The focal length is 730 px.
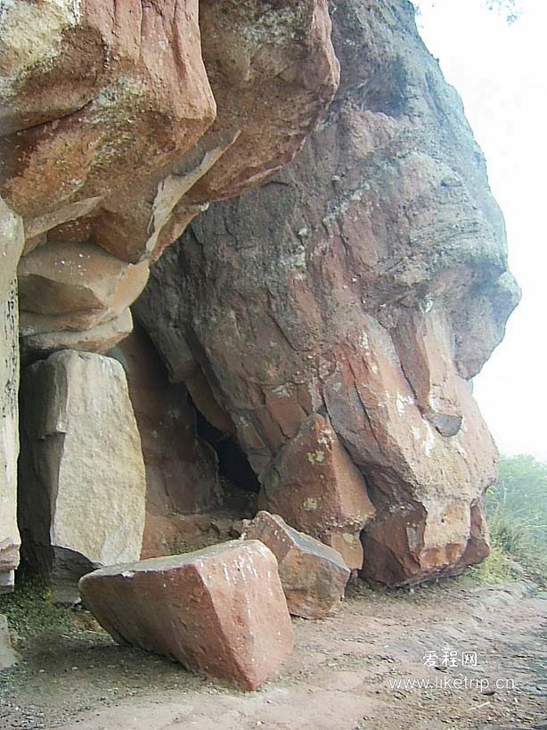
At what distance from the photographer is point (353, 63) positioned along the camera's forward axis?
491 cm

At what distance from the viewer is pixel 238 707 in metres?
2.58

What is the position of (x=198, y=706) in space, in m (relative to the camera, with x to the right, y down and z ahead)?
(-0.26, 1.19, 2.54)

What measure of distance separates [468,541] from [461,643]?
1.31 m

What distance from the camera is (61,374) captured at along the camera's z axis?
3662 mm

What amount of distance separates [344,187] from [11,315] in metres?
2.86

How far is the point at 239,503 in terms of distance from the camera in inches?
229

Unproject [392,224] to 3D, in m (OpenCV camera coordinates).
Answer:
(0.82, -0.97, 5.04)

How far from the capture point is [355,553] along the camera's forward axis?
501cm

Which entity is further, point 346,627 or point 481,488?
point 481,488

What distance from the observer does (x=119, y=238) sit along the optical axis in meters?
3.50

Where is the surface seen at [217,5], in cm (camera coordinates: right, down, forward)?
(-22, -140, 284)

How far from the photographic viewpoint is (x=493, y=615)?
15.3 feet

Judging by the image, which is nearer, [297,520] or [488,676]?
[488,676]

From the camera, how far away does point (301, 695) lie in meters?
2.79

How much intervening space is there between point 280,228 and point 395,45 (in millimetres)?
1522

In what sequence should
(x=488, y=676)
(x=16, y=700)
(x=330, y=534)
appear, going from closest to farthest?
(x=16, y=700), (x=488, y=676), (x=330, y=534)

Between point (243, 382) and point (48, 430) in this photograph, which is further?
point (243, 382)

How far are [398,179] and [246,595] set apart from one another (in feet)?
10.6

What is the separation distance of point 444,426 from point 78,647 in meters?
2.97

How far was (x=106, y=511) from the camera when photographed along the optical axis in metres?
3.59

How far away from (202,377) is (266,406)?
0.66 meters

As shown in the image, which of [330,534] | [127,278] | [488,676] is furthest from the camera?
[330,534]
